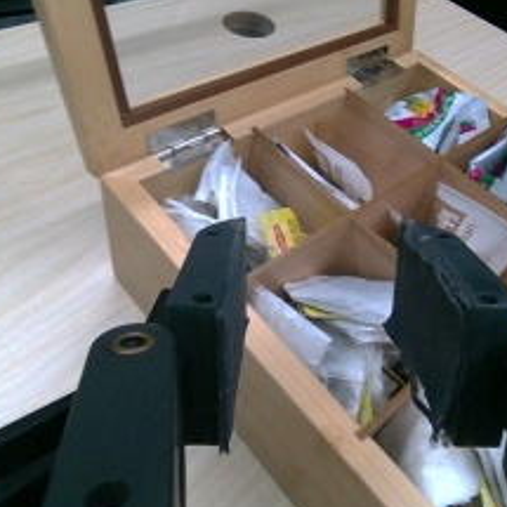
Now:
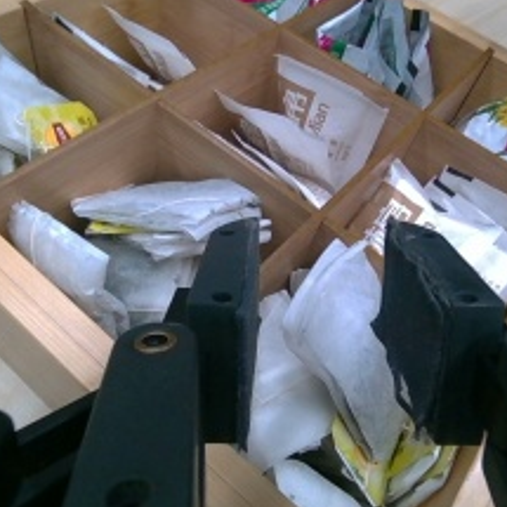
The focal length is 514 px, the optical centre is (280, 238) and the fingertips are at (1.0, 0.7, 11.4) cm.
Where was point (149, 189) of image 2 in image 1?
[344, 284]
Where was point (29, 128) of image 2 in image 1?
[261, 229]
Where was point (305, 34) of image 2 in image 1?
[461, 166]
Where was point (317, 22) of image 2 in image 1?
[470, 155]
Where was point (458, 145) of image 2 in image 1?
out of view
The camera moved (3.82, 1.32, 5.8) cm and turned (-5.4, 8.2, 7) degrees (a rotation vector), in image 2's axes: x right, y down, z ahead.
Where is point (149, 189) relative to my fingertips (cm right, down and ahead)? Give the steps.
In image 1: (344, 284)
Lens distortion: small
Corrected for the turn = (344, 284) rotated by (5.4, -8.2, -7) degrees = (272, 232)
Disparity in x = 272 - 149 = 123 px
Pixels from centre = 272 - 280 = -8 px
Depth = (focal length × move right - pixels from centre × move ahead) / disparity = (514 × 3.82 - (-8) × 5.8) / 123 = (1963.48 - (-46.4)) / 123 = 2009.88 / 123 = 16.3 cm
Right of the camera = (x - centre x) × depth / focal length = (149 - 280) × 16.3 / 514 = -4.2 cm
Down from the camera = (y - centre y) × depth / focal length = (189 - 238) × 16.3 / 514 = -1.6 cm
From the fingertips = (right, down, depth) - fingertips = (-4.2, -1.6, 16.3) - (1.0, 0.7, 11.4) = (-5.2, -2.3, 4.9) cm
Between the fingers? no
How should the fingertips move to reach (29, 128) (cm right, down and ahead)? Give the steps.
In image 1: (261, 229)
Lens distortion: small
Corrected for the turn = (261, 229) rotated by (5.4, -8.2, -7) degrees = (182, 187)
Disparity in x = 182 - 29 = 153 px
Pixels from centre = 182 - 280 = -98 px
Depth = (focal length × move right - pixels from centre × move ahead) / disparity = (514 × 3.82 - (-98) × 5.8) / 153 = (1963.48 - (-568.4)) / 153 = 2531.88 / 153 = 16.5 cm
Right of the camera = (x - centre x) × depth / focal length = (29 - 280) × 16.5 / 514 = -8.1 cm
Down from the camera = (y - centre y) × depth / focal length = (128 - 238) × 16.5 / 514 = -3.5 cm
From the fingertips = (right, down, depth) - fingertips = (-8.1, -3.5, 16.5) - (1.0, 0.7, 11.4) = (-9.1, -4.2, 5.1) cm
Between the fingers? no
